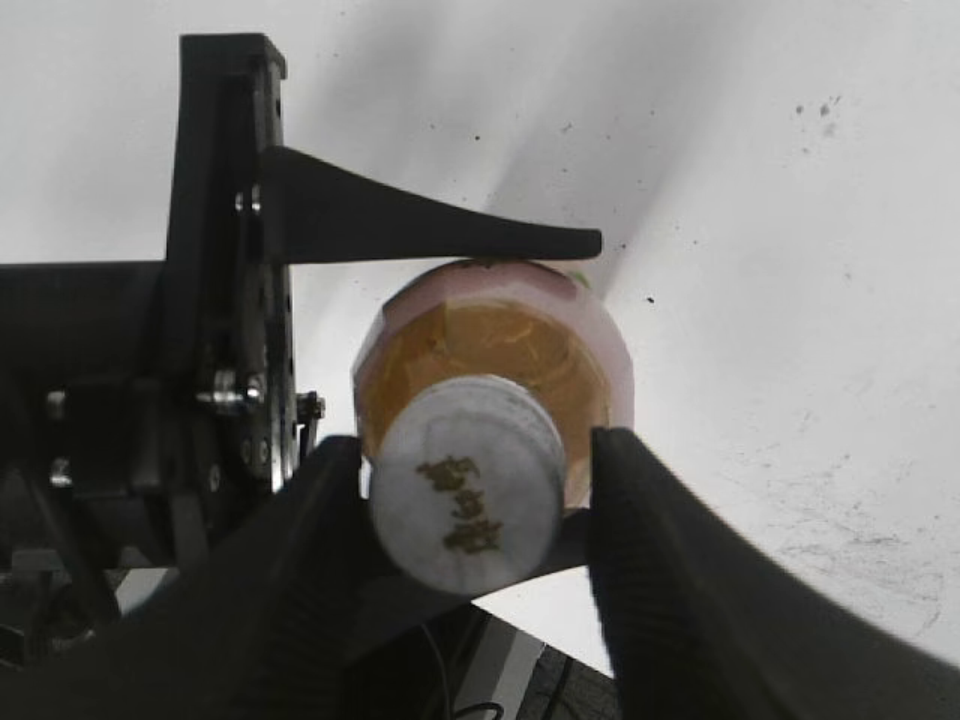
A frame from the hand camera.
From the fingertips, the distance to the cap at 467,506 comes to 1.3 cm.
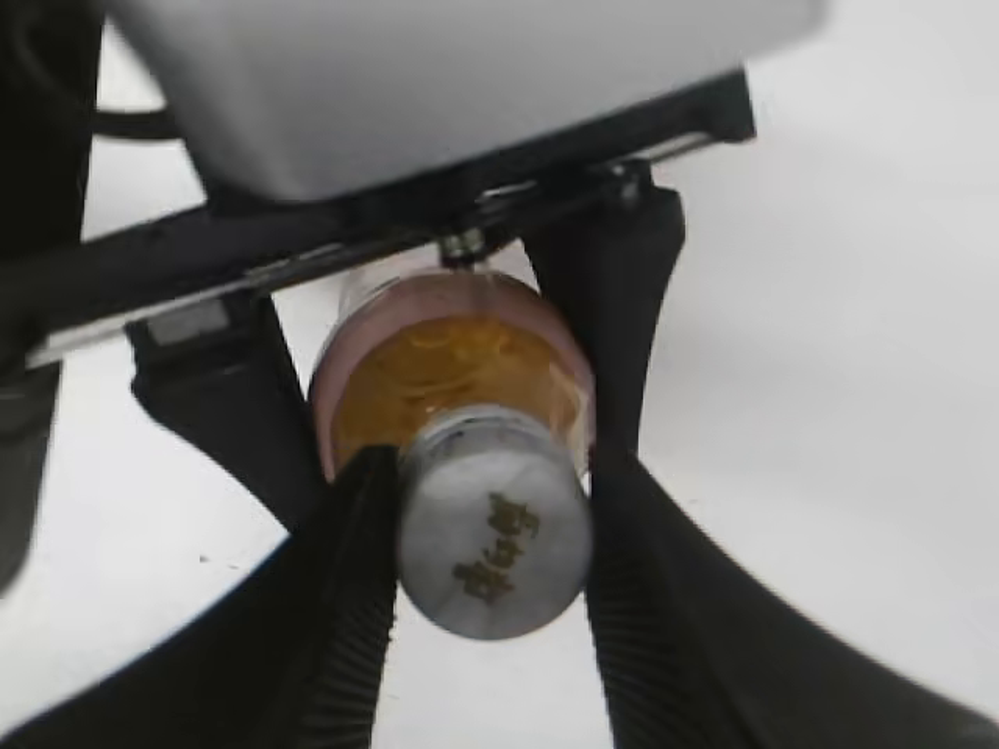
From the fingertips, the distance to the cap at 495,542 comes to 1.9 cm.
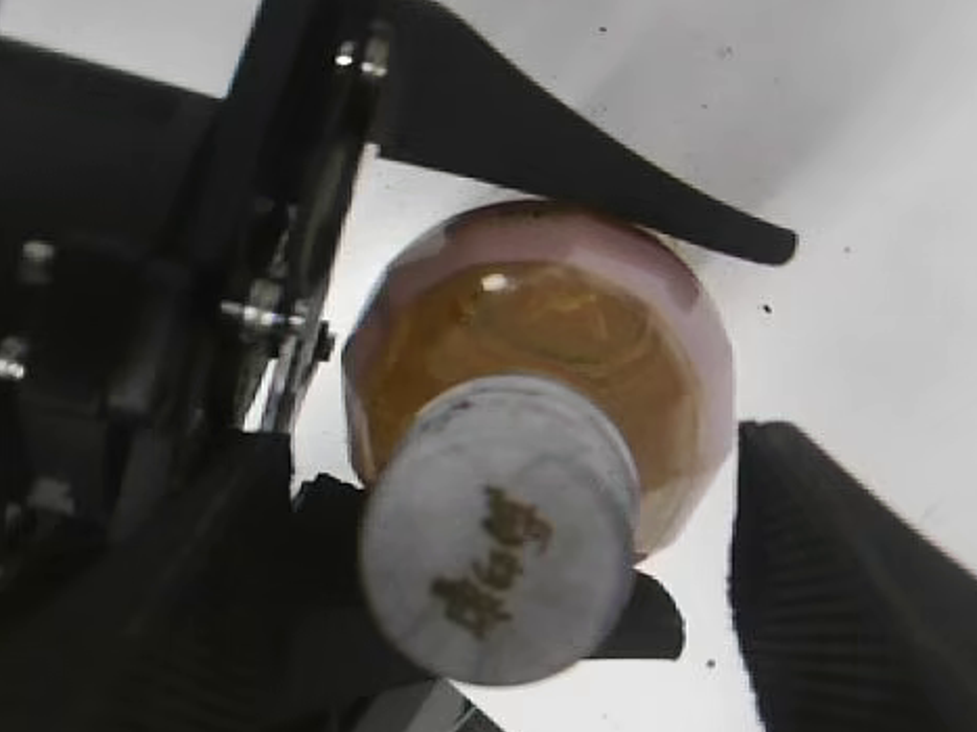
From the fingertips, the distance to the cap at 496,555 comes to 1.8 cm.
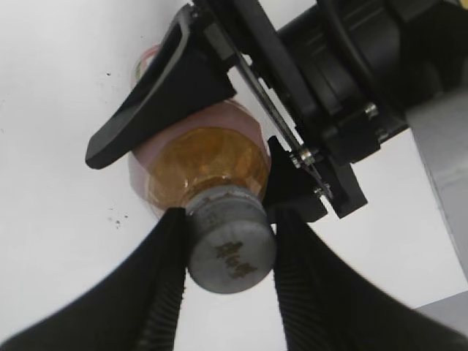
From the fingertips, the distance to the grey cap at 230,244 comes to 1.6 cm.
